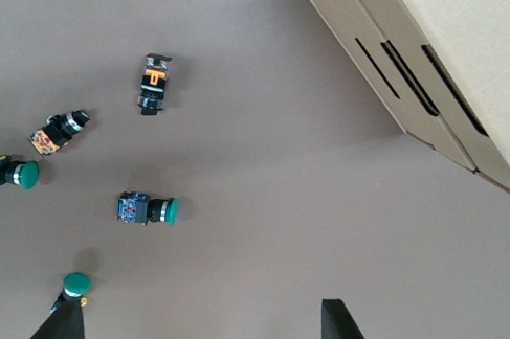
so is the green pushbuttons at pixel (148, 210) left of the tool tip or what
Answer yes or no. Yes
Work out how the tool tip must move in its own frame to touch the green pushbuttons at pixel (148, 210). 98 mm left; 57 mm down; 395 mm forward
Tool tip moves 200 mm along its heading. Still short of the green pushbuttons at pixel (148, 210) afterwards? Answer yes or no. Yes
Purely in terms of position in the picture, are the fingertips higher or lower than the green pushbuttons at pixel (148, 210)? Lower
